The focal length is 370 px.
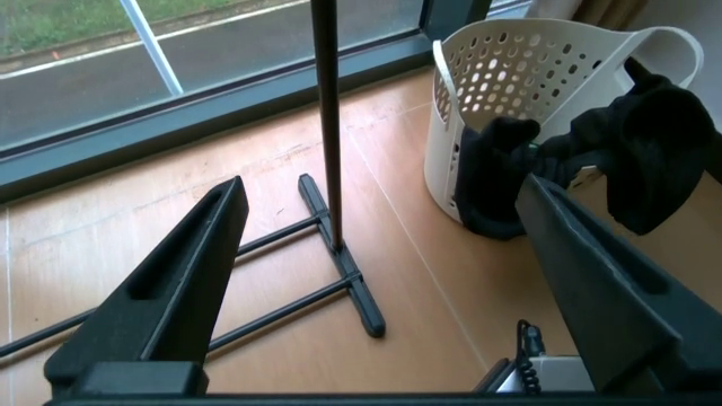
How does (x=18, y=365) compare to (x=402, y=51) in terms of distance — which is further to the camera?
(x=402, y=51)

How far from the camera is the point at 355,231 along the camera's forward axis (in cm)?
77.1

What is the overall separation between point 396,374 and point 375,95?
0.675 meters

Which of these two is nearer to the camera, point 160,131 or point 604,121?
point 604,121

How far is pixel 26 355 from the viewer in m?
0.631

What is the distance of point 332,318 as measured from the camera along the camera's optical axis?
686 mm

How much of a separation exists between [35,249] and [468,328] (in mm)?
867

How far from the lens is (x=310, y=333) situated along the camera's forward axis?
0.672m

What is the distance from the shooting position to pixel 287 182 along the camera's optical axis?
823 millimetres

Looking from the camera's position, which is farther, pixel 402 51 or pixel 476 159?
pixel 402 51

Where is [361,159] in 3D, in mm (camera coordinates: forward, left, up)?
(861, -8, 103)

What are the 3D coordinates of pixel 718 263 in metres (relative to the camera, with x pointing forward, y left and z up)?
(0.830, -0.823, -0.137)

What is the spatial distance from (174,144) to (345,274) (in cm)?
51.1

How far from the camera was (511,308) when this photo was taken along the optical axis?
0.710 meters

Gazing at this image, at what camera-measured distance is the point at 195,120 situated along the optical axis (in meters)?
0.852

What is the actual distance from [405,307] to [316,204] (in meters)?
0.277

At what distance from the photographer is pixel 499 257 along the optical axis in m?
0.752

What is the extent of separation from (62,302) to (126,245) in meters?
0.145

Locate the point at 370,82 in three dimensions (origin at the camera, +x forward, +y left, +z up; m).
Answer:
(0.998, -0.034, 0.329)

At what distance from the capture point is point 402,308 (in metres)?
0.699

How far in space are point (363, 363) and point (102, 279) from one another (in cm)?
52.6
